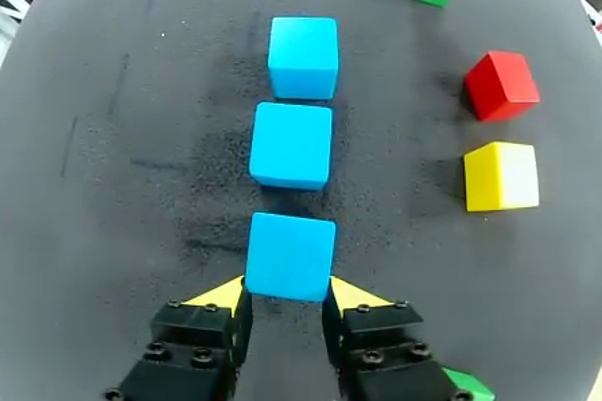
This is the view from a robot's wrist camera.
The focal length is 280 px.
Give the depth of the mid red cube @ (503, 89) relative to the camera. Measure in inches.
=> 4.3
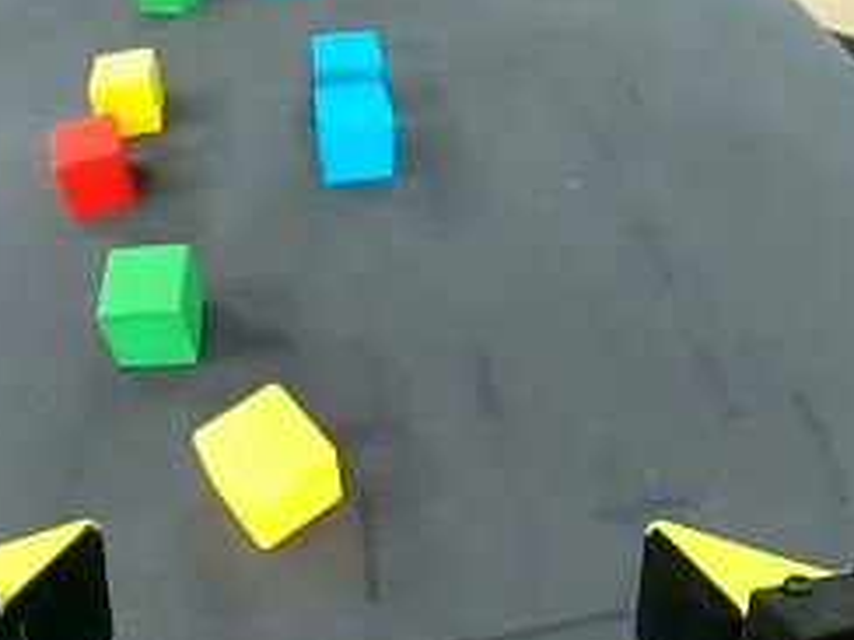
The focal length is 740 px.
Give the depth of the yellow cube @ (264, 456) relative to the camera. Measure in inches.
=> 7.6
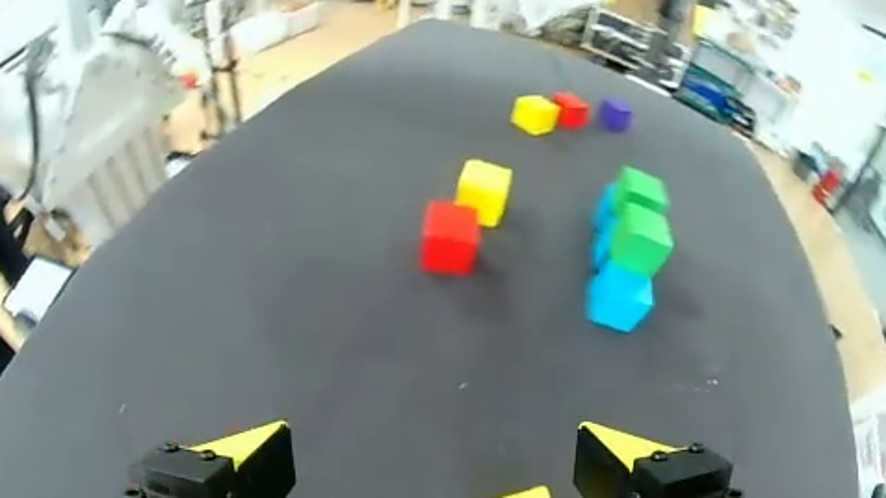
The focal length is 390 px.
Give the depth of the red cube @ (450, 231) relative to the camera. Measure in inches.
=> 8.6
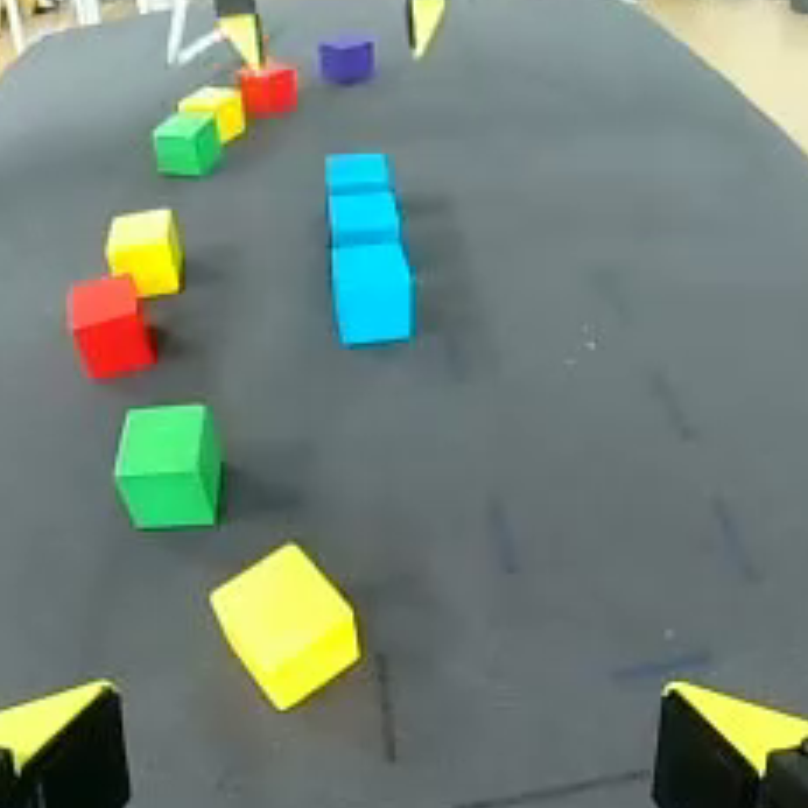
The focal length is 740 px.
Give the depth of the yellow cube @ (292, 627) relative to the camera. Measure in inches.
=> 7.5
